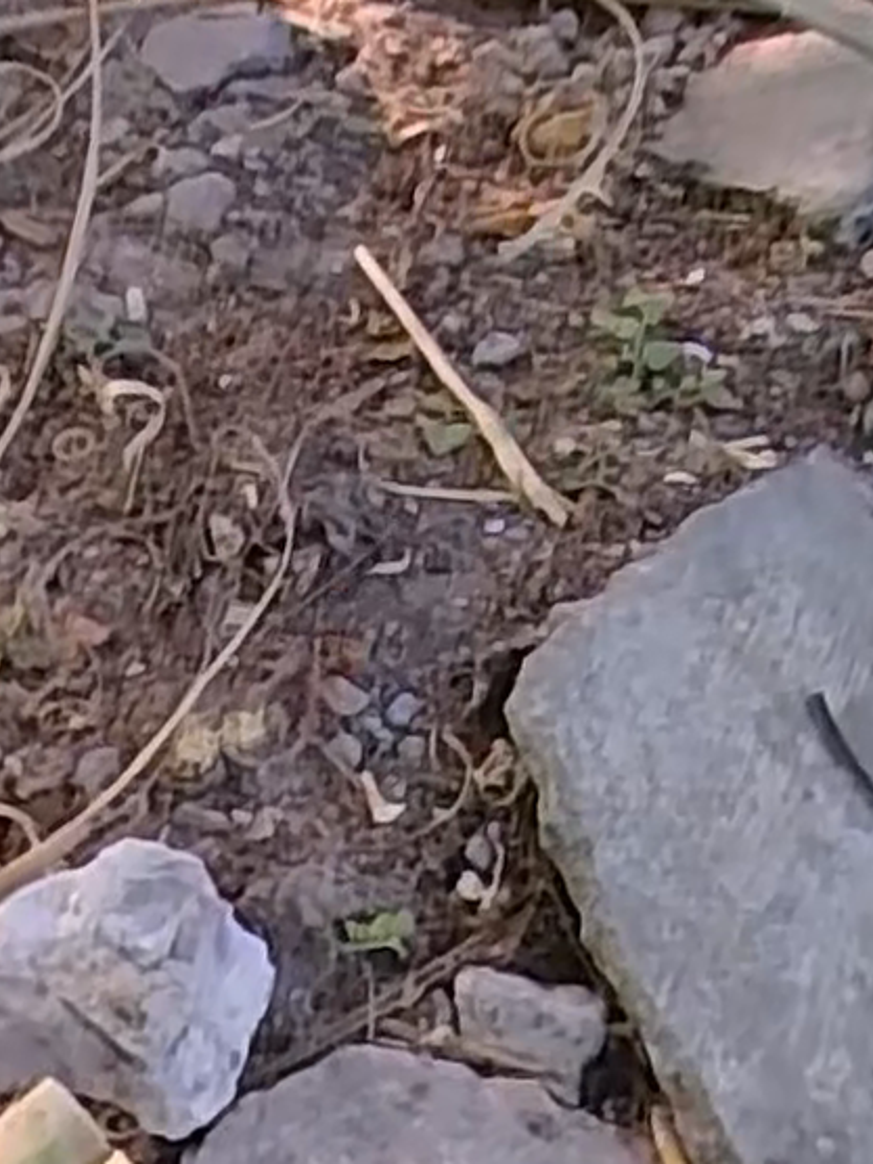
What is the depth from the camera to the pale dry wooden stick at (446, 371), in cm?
69.4
